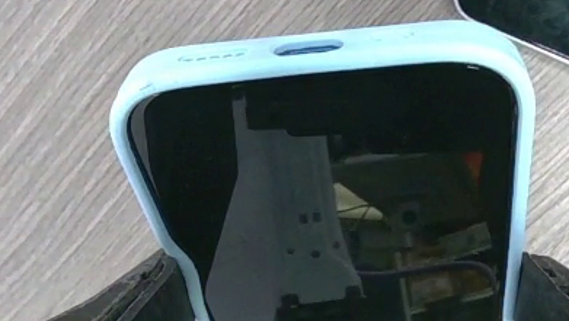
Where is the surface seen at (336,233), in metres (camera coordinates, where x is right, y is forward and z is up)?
(0.011, 0.127, -0.015)

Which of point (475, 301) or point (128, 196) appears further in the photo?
point (128, 196)

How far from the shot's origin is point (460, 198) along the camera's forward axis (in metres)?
0.118

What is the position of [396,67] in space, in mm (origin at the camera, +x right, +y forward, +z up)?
(18, 101, 15)

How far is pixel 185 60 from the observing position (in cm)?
10.9

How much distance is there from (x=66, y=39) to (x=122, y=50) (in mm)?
26

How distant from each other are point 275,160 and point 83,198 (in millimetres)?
193

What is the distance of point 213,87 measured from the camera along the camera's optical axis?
0.107 metres

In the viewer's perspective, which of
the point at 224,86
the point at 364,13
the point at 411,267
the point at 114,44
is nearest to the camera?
the point at 224,86

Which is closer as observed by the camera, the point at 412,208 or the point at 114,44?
the point at 412,208

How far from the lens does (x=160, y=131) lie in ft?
0.377

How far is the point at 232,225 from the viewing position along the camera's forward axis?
12.8 centimetres

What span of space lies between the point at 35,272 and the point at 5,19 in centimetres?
11.2

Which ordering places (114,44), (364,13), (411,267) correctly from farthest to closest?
(114,44)
(364,13)
(411,267)

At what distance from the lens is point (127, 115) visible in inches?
4.44

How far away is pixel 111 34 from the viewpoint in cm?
27.5

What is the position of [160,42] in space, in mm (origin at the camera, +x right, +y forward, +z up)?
(-49, 270, 48)

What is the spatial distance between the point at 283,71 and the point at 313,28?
153 millimetres

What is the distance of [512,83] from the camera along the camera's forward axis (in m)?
0.101

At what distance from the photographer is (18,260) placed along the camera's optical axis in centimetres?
30.3

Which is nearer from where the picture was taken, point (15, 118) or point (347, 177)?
point (347, 177)

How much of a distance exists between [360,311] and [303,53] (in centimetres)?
6.6

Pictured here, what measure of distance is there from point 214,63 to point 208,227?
0.038m
